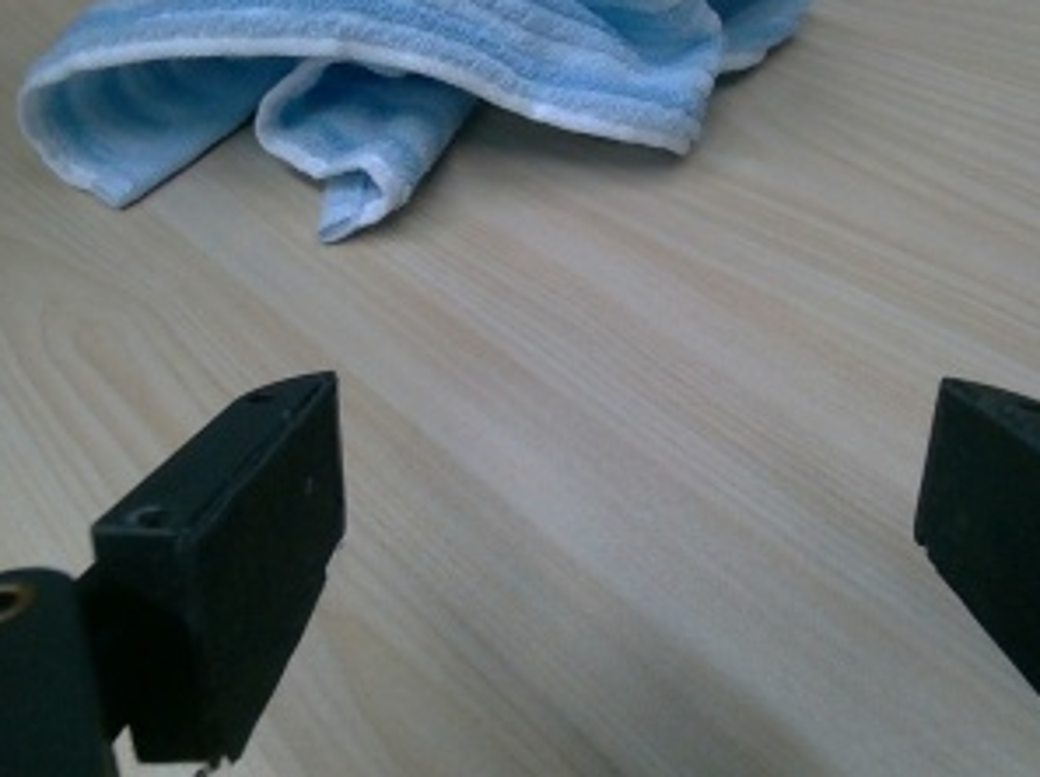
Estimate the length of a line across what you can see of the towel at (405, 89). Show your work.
True size ≈ 18.8 cm
Opposite edges: (22, 89), (712, 89)
Size in the image = 712 - 22 = 690 px
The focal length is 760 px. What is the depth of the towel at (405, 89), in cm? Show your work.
Distance from the camera = focal length · true size / size in the image = 760 · 18.8 / 690 = 20.7 cm
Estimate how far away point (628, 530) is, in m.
0.15
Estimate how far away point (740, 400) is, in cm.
16.8
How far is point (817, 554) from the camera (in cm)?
14.5
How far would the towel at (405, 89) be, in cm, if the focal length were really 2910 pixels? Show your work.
Distance from the camera = focal length · true size / size in the image = 2910 · 18.8 / 690 = 79.3 cm
